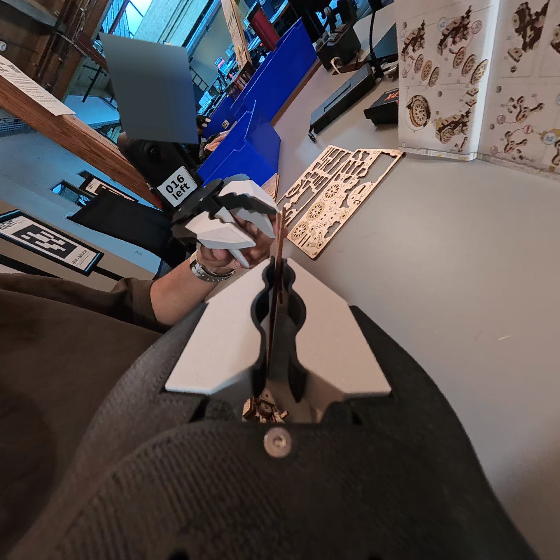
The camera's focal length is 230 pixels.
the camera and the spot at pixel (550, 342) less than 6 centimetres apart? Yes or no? No
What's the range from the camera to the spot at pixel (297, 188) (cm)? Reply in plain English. Relative to the camera, the spot at pixel (297, 188) sits at a depth of 42.6 centimetres.
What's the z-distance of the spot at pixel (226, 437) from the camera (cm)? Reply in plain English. Along the camera's viewing axis, the spot at pixel (226, 437) is 5.1 centimetres out.
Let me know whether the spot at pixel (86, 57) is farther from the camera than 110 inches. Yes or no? Yes
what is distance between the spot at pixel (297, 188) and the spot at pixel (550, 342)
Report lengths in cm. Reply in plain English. Straight-line distance, the spot at pixel (297, 188) to the spot at pixel (550, 342): 37.6 centimetres.
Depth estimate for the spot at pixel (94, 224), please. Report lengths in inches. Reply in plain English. Seen from the camera, the spot at pixel (94, 224) lies at a depth of 44.2 inches.
